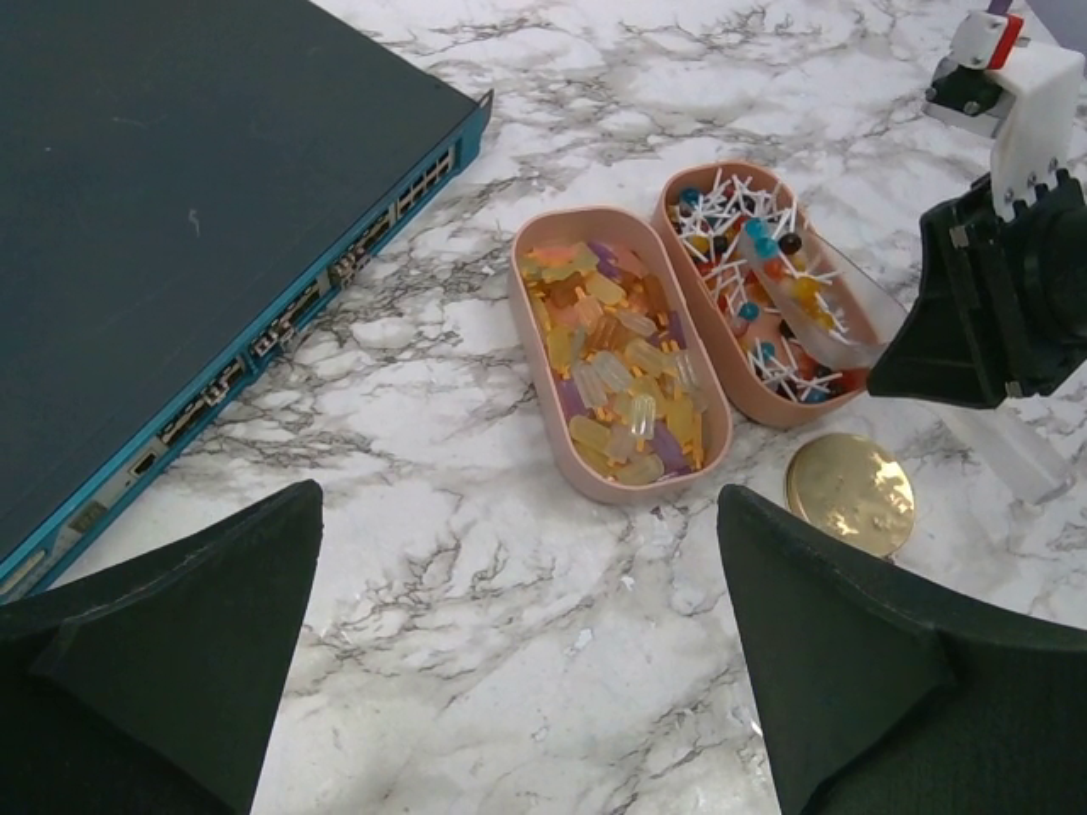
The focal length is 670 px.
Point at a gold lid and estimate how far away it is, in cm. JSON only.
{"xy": [846, 484], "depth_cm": 42.4}
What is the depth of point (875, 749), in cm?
7.8
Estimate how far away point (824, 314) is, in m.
0.43
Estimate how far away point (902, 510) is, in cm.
42.2
